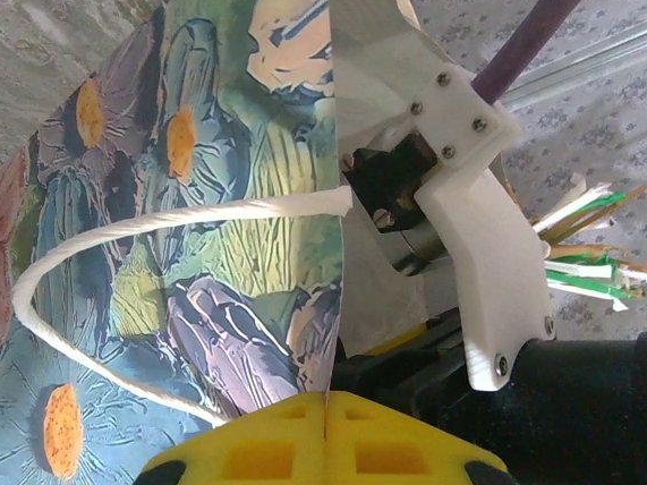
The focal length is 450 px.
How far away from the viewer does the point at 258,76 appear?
0.11 meters

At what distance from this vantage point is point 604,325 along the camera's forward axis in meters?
0.68

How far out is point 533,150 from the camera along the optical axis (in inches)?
32.51

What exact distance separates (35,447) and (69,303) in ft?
0.25

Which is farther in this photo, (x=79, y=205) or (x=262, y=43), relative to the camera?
(x=79, y=205)

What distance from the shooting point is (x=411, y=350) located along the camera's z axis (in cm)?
11.5

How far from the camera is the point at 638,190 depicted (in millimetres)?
681

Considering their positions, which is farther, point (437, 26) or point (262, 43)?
point (437, 26)

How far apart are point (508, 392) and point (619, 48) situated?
2.733 ft

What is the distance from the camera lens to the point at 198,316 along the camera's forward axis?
122mm

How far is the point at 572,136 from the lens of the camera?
2.548ft

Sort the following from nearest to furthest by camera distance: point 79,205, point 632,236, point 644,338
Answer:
point 644,338
point 79,205
point 632,236

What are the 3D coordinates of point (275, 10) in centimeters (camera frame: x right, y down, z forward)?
(-1.2, -5.7, 11.0)

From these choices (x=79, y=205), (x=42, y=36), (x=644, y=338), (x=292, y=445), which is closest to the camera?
(x=292, y=445)

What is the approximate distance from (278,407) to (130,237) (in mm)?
90

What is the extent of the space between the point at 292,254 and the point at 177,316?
0.05 meters

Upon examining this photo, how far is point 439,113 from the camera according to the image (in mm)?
113

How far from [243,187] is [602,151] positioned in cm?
80.1

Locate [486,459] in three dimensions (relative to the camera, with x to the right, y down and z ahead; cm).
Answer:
(2.3, 3.1, 6.3)

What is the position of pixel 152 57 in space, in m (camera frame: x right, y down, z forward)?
(-0.059, -0.064, 0.152)

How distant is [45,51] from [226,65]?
274 millimetres

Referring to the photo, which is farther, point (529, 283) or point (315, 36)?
point (529, 283)

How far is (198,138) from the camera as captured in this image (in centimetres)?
12.7
